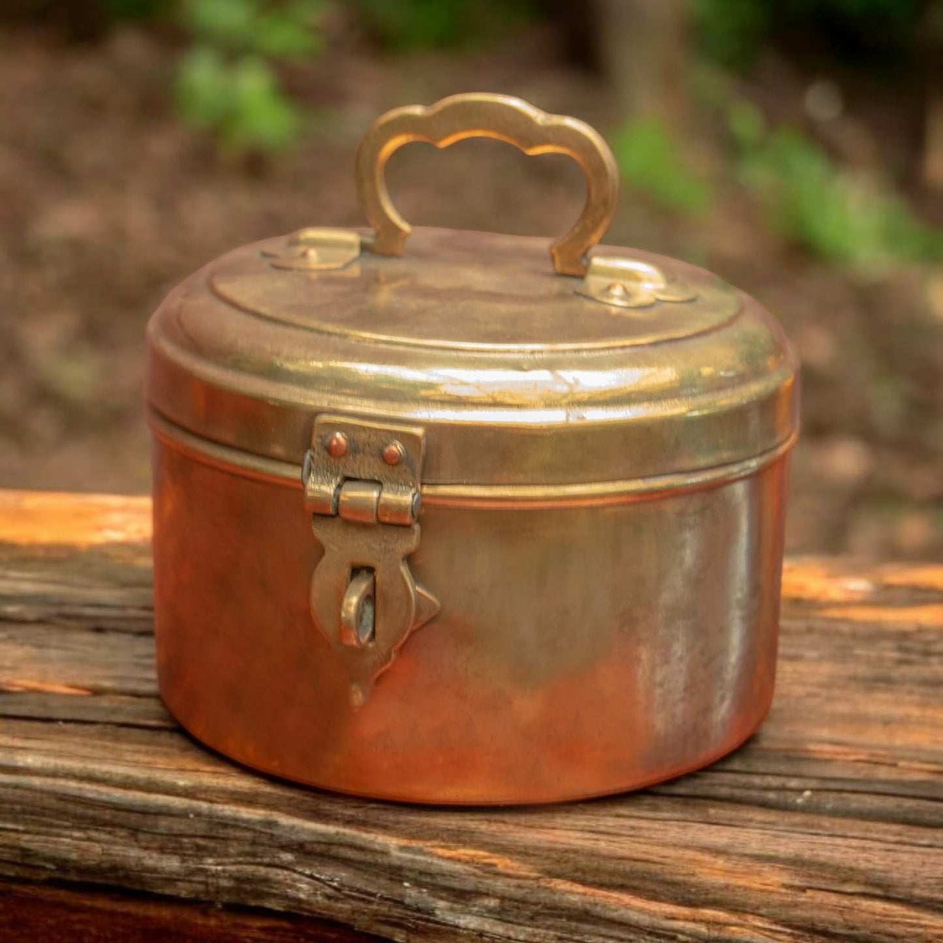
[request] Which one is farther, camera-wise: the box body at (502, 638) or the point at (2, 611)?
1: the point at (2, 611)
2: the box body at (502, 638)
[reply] 1
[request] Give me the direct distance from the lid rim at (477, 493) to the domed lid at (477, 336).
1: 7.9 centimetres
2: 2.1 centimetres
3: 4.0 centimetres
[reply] 3
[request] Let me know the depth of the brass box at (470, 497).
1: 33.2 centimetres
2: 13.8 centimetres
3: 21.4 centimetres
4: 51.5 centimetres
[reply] 4
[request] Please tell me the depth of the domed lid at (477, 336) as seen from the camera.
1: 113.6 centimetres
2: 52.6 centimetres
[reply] 2
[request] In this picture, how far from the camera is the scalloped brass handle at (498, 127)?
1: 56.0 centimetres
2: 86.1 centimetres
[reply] 1
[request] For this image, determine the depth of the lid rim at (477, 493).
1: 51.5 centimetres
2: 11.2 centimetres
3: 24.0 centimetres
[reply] 1
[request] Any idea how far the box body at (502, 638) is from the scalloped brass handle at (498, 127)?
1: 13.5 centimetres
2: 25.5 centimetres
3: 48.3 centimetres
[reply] 1
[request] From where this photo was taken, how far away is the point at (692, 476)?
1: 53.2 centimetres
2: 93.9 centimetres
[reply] 1
